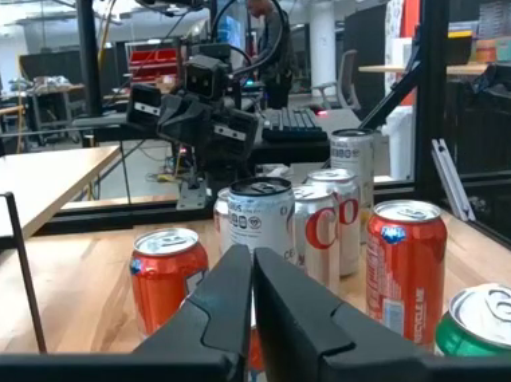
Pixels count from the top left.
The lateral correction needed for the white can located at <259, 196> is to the right.
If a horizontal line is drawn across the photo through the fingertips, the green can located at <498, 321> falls below it.
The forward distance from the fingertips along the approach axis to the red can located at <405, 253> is 0.22 meters.
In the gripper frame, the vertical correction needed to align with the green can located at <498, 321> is 0.08 meters down.
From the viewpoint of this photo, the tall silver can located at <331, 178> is 0.50 meters away.
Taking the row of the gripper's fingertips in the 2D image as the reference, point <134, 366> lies below it.
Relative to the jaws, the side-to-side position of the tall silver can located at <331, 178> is 0.13 meters to the right.
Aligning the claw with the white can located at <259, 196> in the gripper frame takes 0.03 meters to the right and 0.07 meters down.
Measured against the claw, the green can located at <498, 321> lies right.
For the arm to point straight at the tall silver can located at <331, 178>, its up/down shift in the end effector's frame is 0.10 meters down.
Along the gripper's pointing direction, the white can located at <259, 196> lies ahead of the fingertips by 0.23 meters.
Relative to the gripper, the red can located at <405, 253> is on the right.
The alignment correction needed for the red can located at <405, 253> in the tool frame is 0.15 meters to the right and 0.12 meters down.
